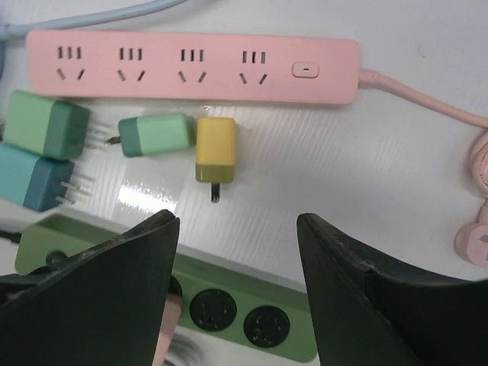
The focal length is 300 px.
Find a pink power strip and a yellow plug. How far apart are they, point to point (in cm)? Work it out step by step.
Pink power strip: at (72, 62), depth: about 20.2 cm
Yellow plug: at (216, 133), depth: about 19.9 cm
Offset across the image: about 11.0 cm
Depth offset = 20.2 - 19.9 = 0.3 cm
Distance = sqrt(offset across the image^2 + depth offset^2) = sqrt(11.0^2 + 0.3^2) = 11.0 cm
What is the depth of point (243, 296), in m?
0.231
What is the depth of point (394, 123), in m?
0.239
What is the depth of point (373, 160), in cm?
24.3
